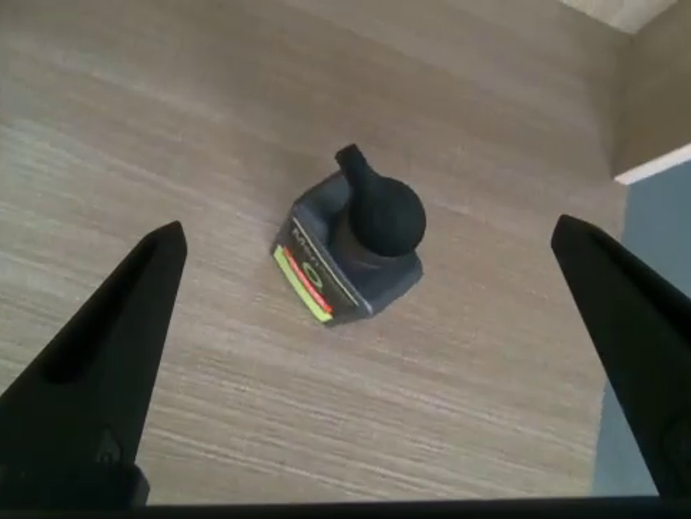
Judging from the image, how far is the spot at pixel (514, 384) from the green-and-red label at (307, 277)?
7.1 in
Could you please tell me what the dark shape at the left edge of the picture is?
It appears to be one of the gripper's black fingers.
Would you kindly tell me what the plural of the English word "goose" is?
The plural of "goose" is "geese".
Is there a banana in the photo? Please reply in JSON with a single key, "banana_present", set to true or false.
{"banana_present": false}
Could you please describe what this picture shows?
A view from above shows a small dark container with a rounded black top standing on a light wood-grain surface, with two black gripper fingers reaching in from the sides.
